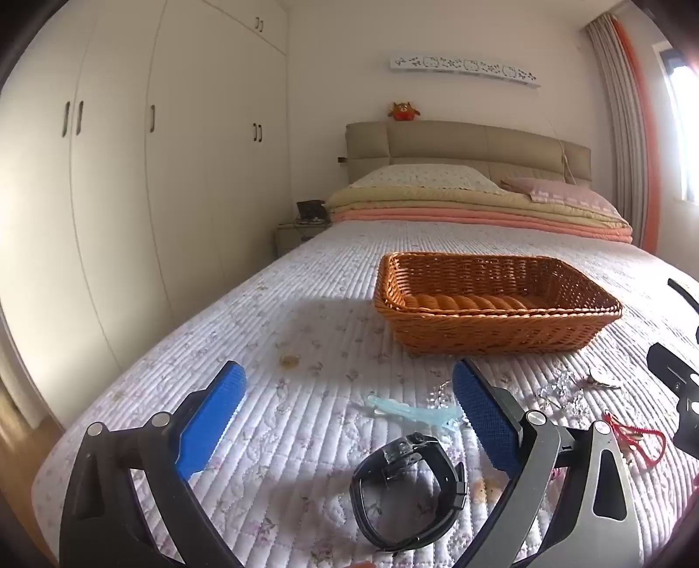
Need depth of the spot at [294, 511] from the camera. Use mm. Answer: 116 millimeters
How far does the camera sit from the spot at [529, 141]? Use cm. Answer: 134.2 centimeters
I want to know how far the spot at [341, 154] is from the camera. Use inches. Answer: 72.6 inches
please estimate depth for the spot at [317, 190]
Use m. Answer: 1.989 meters
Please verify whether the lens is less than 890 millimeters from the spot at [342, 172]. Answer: no
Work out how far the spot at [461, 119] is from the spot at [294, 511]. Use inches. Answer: 83.7 inches
